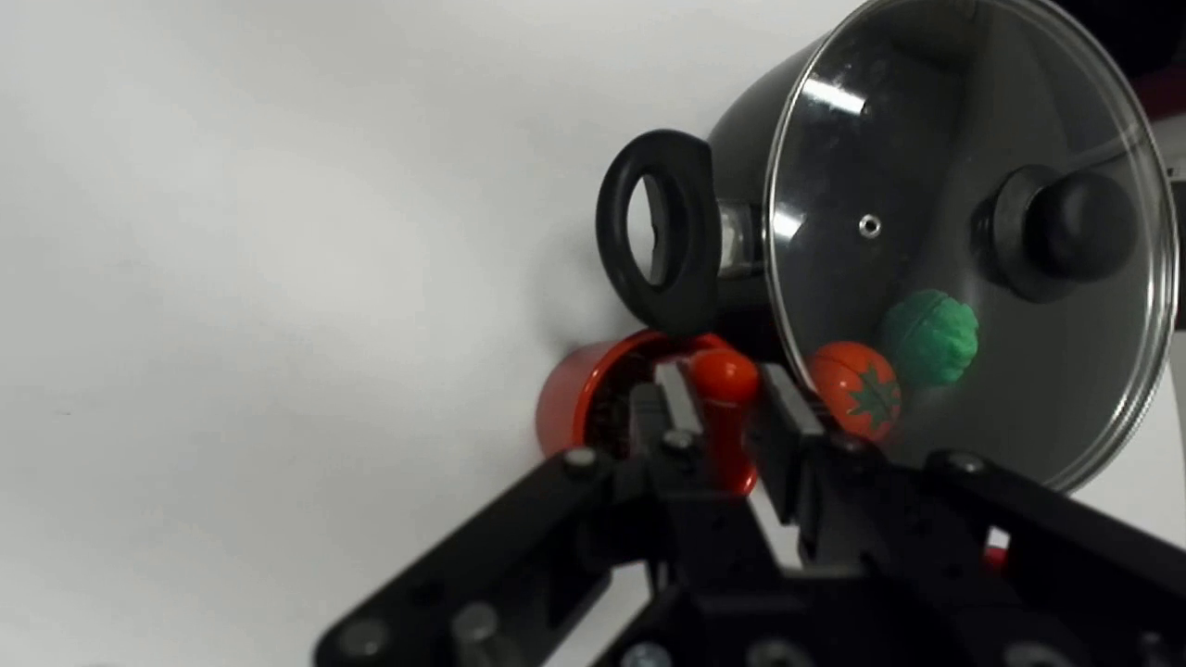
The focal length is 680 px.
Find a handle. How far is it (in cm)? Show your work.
Pixel: (664, 158)
Endpoints: (658, 131), (658, 330)
Size in pixels = 330 - 131 = 199 px
Physical size ≈ 7.6 cm
Distance from the camera = focal length · physical size / size in pixels = 680 · 7.6 / 199 = 26.0 cm
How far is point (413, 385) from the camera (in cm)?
33.3
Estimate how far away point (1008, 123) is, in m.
0.383
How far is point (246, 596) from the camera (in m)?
0.307
